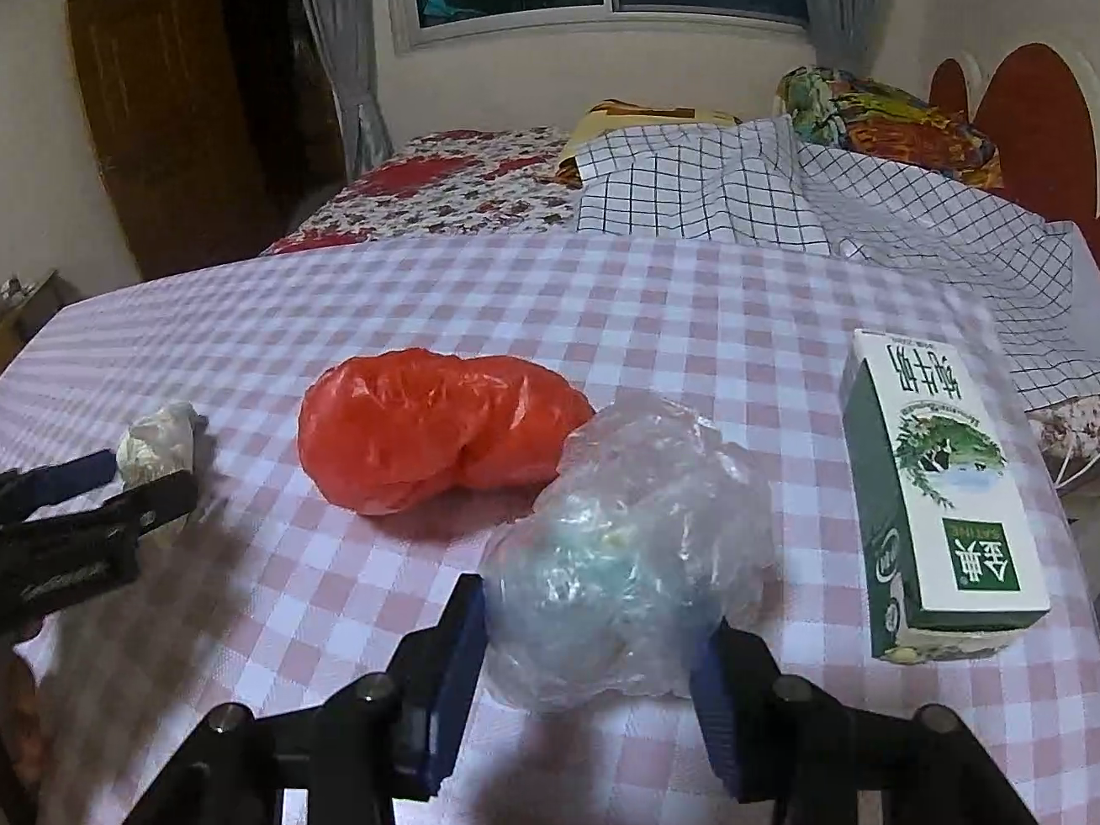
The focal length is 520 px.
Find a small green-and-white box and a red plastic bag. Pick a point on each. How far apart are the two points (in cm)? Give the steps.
Small green-and-white box: pixel (949, 549), depth ≈ 12.1 cm
Red plastic bag: pixel (398, 427), depth ≈ 14.0 cm
Gap across the image ≈ 16.4 cm
Depth gap = 14.0 - 12.1 = 1.9 cm
Total distance = √(gap across the image² + depth gap²) = √(16.4² + 1.9²) = 16.5 cm
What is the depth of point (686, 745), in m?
0.126
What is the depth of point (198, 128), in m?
1.650
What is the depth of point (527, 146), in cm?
142.9
